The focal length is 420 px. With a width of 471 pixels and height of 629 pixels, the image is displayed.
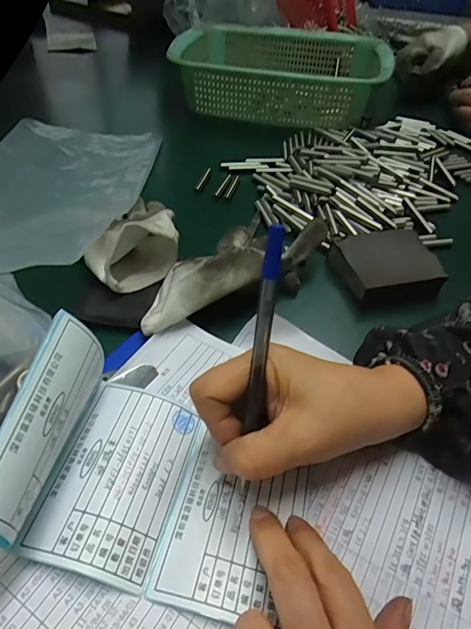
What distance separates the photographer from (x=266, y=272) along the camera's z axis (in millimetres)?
183

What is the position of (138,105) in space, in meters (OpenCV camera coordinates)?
(-0.257, -0.552, 1.098)

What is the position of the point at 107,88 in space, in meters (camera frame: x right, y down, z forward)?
(-0.342, -0.603, 1.110)

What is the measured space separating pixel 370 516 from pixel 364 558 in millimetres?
21

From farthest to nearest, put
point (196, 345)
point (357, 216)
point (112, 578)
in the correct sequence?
point (357, 216)
point (196, 345)
point (112, 578)

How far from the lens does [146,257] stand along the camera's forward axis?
1.167 ft

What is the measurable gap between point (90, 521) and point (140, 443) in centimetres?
4.5

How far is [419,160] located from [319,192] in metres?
0.170

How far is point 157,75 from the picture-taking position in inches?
40.34

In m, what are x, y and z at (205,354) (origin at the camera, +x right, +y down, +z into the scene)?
(-0.021, 0.028, 0.296)

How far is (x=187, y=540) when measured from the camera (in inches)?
8.23

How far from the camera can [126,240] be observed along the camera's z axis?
12.52 inches

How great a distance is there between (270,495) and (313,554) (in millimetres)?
43

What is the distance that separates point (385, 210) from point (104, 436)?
0.345 m

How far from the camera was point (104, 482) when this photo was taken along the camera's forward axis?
0.708 feet

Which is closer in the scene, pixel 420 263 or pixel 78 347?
pixel 78 347

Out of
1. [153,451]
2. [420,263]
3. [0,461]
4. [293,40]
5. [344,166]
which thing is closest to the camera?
[0,461]

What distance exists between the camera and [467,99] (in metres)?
0.592

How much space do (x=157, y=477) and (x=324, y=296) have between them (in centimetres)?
20.5

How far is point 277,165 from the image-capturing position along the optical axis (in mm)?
500

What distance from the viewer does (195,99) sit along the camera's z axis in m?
0.570

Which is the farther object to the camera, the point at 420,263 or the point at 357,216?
the point at 357,216

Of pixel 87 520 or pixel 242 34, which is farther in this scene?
pixel 242 34
